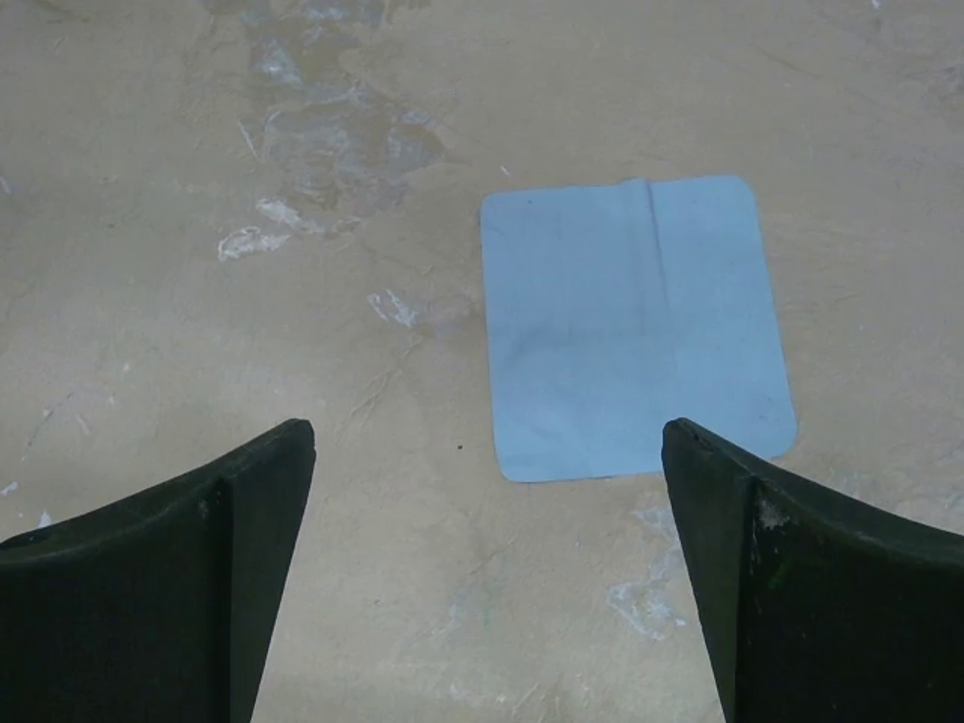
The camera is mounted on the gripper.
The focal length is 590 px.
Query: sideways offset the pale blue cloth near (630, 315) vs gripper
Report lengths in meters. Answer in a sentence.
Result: The side offset from the fingertips to the pale blue cloth near (630, 315) works out to 0.07 m to the right.
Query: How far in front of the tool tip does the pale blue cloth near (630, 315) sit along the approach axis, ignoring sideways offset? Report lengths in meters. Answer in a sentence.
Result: Measured along the approach axis, the fingertips are short of the pale blue cloth near (630, 315) by 0.11 m.
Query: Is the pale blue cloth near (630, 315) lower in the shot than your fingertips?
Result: No.
